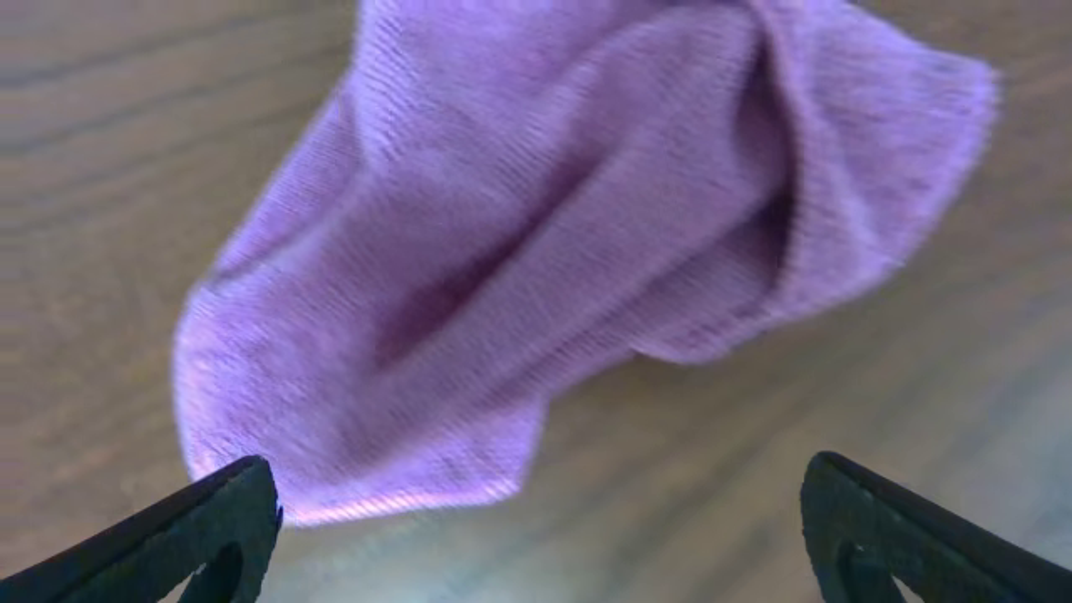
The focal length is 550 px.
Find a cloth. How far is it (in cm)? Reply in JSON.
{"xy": [570, 235], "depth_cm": 11.5}
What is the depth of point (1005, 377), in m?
0.15
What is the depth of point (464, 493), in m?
0.14
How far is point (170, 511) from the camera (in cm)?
7.5
